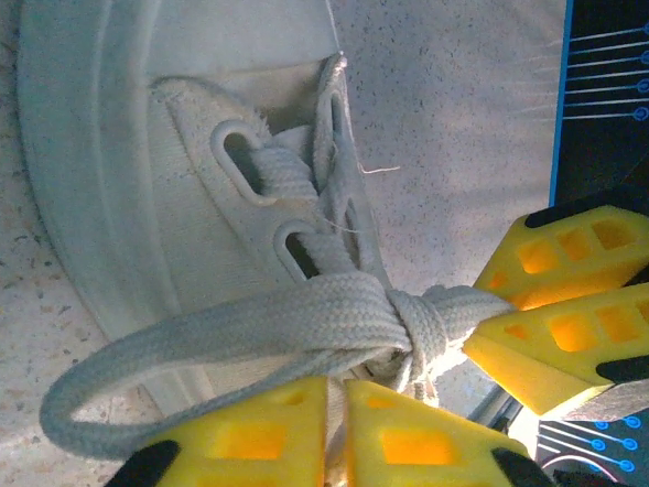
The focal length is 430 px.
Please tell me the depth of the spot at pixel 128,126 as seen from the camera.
9.8 cm
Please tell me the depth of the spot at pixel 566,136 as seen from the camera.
63.7 cm
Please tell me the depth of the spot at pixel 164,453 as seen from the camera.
6.1 cm
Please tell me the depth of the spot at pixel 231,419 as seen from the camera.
7.1 cm
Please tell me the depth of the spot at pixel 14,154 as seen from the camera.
11.5 cm
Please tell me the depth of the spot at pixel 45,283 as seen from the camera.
12.4 cm
